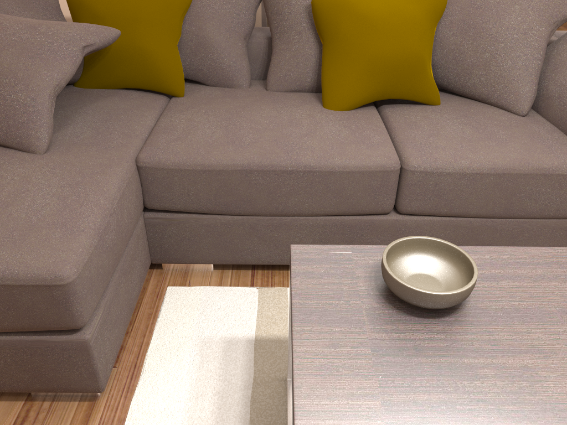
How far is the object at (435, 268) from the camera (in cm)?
117.9
